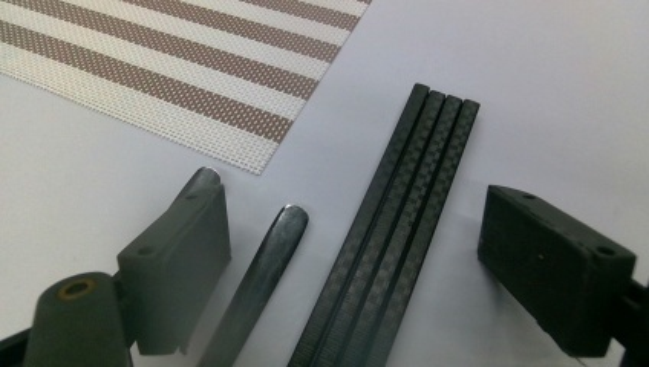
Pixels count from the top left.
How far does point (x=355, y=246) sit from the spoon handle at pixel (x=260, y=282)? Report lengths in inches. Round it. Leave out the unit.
1

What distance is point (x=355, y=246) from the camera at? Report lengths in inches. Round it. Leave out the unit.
4

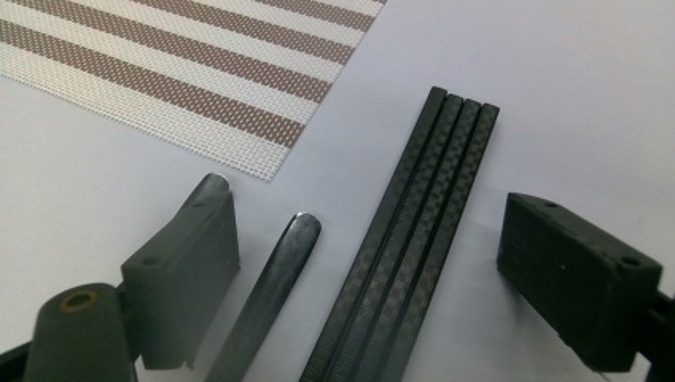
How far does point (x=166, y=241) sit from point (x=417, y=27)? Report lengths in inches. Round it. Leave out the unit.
5

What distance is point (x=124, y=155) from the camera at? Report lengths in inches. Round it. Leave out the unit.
5

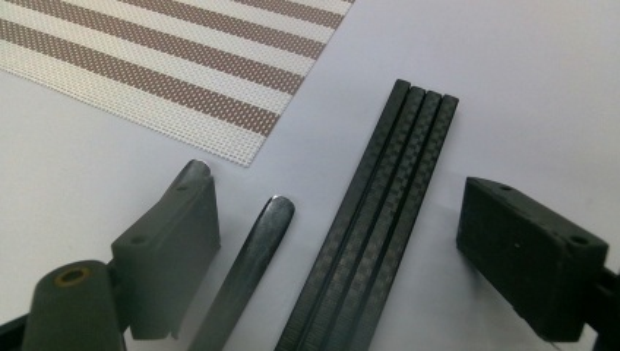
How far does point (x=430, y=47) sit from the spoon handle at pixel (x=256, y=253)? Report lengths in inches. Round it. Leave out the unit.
5

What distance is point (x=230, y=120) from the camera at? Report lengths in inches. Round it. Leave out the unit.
5

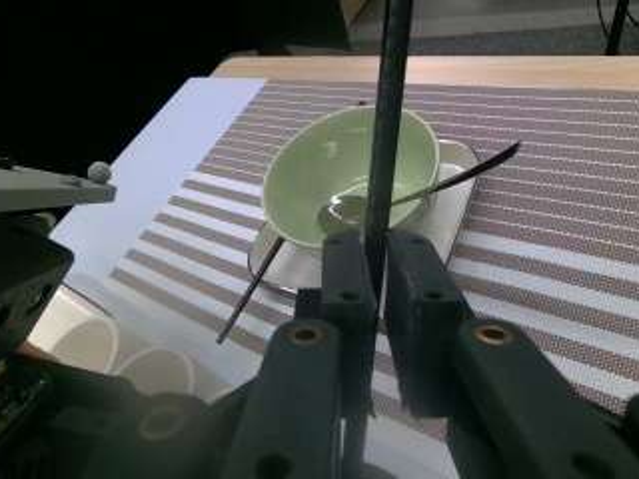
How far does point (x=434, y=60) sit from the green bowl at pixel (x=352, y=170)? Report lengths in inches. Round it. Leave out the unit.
7

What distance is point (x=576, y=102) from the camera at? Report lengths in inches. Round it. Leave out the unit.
13

